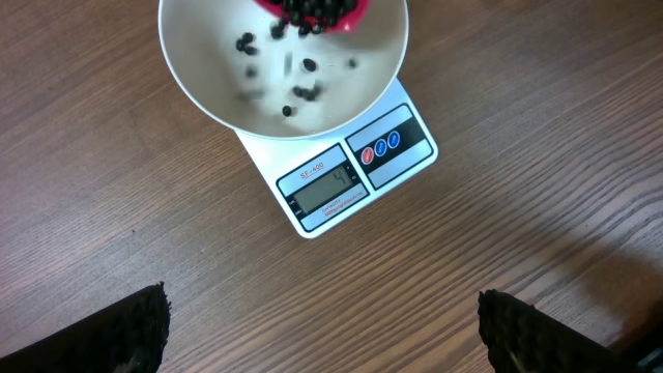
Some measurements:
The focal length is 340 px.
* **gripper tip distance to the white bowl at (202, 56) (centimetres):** 23.7
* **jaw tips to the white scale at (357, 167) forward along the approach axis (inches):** 8.4
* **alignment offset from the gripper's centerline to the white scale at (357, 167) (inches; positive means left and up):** (-0.9, -1.8)
